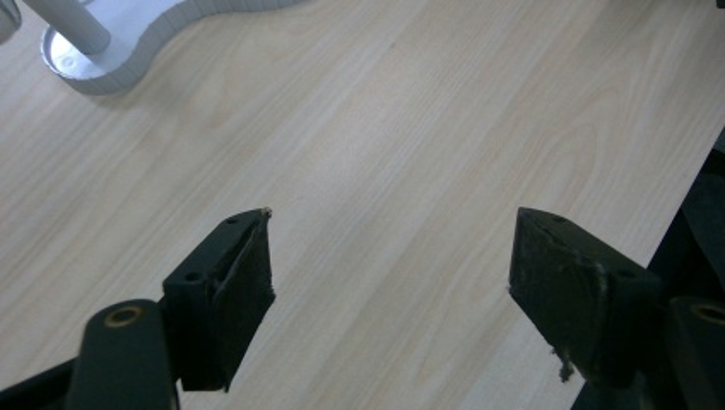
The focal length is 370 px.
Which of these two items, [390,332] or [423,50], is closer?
[390,332]

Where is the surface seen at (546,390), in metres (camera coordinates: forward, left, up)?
(0.178, -0.089, -0.090)

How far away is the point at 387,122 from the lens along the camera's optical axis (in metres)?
0.216

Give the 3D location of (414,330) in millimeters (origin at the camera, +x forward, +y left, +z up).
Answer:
(186, -26, -63)

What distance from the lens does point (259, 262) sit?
9.2cm

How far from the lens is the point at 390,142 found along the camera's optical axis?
21.3 centimetres

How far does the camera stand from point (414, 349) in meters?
0.184

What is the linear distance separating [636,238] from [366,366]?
158 mm

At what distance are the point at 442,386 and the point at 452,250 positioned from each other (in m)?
0.067

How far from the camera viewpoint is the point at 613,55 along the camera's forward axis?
22.6 centimetres

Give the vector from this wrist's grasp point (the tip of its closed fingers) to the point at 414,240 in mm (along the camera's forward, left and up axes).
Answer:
(85, -18, -11)

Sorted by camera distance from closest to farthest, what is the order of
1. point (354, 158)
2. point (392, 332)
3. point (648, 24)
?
point (392, 332)
point (354, 158)
point (648, 24)

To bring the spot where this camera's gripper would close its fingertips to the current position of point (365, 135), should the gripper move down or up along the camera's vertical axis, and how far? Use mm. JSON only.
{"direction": "up", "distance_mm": 47}

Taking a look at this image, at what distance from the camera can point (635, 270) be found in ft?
0.224

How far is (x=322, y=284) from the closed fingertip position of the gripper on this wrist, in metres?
0.091

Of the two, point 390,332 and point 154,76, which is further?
point 154,76

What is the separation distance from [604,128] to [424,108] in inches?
4.11

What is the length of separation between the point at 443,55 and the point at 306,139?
0.099 metres

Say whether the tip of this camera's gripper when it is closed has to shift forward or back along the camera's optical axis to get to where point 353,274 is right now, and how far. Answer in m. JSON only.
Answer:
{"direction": "forward", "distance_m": 0.080}

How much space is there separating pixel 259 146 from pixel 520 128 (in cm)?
15.1

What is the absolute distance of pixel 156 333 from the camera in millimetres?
62

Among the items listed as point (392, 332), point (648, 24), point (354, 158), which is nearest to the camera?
point (392, 332)

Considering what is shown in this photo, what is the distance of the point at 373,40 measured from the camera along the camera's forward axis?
0.757ft

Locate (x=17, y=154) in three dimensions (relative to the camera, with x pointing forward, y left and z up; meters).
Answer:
(0.213, 0.200, 0.029)

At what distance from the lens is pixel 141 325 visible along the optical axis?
64mm

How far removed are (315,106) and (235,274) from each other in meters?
0.159

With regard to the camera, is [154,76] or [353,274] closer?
[353,274]
